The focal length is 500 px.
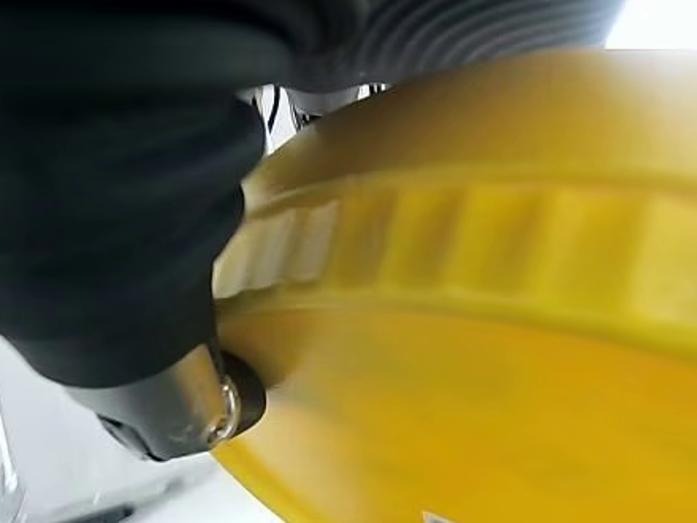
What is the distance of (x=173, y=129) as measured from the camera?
6.0 cm

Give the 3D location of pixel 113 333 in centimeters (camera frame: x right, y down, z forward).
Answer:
(-3.4, 1.1, 7.3)

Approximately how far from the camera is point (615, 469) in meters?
0.09

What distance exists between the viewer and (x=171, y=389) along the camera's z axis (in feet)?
0.28

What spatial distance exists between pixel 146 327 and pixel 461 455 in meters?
0.08

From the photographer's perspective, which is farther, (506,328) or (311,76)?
(311,76)

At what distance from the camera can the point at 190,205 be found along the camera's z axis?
2.59 inches

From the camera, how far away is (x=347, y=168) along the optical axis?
7.9 cm

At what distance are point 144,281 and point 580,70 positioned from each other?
63 mm

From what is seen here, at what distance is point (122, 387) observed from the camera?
0.267 feet

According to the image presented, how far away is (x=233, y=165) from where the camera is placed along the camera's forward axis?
2.67 inches

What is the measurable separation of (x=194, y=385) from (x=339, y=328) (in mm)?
29

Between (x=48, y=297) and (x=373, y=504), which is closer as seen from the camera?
(x=48, y=297)

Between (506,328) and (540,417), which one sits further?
(540,417)

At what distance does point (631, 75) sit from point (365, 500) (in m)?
0.14

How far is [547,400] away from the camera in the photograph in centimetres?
7.7

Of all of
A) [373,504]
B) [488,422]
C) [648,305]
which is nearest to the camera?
[648,305]

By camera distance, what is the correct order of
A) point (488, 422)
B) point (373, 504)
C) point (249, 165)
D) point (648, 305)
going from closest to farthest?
1. point (648, 305)
2. point (249, 165)
3. point (488, 422)
4. point (373, 504)

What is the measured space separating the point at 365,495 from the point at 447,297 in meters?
0.12

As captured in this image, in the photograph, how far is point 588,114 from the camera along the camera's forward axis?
62 millimetres

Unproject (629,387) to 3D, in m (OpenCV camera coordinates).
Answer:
(0.038, 0.017, 0.064)

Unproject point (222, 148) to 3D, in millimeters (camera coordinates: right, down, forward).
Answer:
(-16, -14, 65)

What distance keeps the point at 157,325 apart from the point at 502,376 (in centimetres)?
5.2
